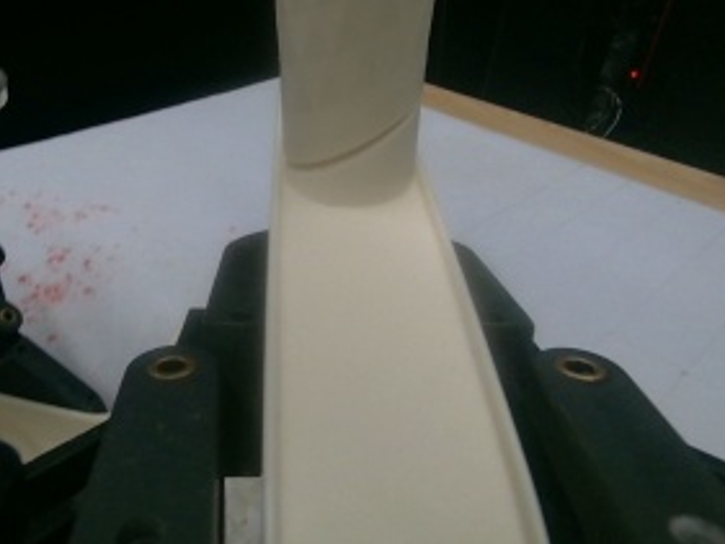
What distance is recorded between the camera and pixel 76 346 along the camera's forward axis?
8.70 inches

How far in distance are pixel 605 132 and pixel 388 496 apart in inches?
74.47

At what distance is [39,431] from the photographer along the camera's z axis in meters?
0.163

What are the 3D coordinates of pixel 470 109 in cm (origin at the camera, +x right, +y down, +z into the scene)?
(9.6, -14.7, 51.9)

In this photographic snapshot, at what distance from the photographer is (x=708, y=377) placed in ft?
0.779

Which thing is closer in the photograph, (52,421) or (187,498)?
(187,498)

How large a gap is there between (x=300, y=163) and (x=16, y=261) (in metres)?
0.229

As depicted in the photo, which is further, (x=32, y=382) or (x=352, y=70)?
(x=32, y=382)

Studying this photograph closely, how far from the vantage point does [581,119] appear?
5.639 ft

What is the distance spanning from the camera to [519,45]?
1389 mm

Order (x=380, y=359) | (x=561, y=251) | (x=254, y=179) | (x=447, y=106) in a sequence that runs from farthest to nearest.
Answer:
(x=447, y=106)
(x=254, y=179)
(x=561, y=251)
(x=380, y=359)

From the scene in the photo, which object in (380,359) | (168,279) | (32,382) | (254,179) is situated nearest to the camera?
(380,359)

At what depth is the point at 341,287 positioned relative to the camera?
8.5 centimetres

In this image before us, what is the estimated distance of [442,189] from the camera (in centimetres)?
35.3

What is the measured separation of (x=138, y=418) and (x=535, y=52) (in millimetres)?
1521

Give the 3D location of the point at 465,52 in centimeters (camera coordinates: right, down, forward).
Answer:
(24.3, -52.7, 137.1)

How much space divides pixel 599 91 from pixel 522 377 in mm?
1851

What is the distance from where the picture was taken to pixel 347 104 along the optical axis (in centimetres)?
9.3

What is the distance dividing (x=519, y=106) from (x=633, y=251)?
4.187 feet

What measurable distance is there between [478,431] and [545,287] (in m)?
0.223

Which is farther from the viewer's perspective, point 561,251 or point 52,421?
point 561,251

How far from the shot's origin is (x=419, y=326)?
81mm

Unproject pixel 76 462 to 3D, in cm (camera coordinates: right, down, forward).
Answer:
(-3.6, 2.4, 6.6)
